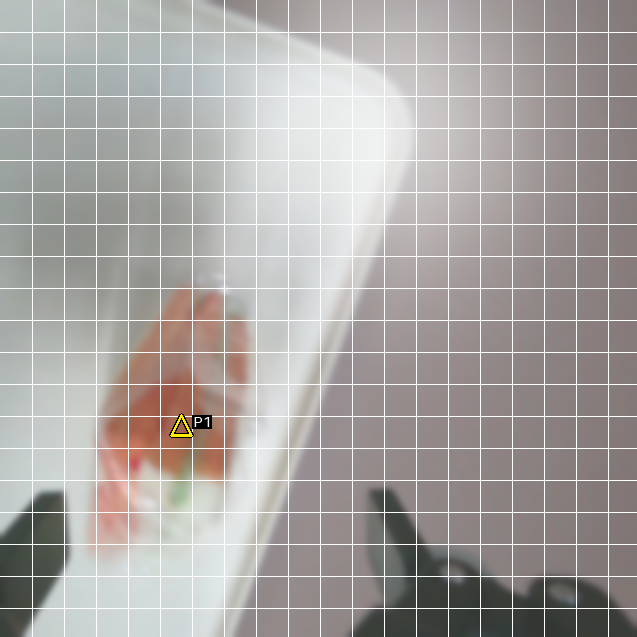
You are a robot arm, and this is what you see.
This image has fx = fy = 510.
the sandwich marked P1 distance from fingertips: 1.7 inches
